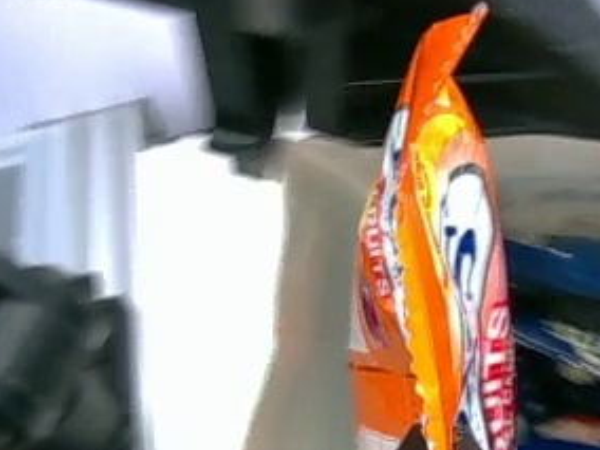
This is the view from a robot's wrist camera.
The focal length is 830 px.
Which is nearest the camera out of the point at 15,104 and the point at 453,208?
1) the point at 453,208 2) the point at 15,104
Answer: 1
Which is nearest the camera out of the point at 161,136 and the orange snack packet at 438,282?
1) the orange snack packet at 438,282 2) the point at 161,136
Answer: 1
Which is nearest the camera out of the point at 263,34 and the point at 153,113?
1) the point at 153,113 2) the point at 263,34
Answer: 2
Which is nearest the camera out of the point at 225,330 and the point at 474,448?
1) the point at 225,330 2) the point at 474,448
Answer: 2
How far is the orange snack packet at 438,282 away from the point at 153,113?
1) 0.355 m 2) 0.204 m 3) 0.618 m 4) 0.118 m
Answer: 3
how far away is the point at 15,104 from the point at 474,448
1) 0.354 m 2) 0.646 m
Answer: 2
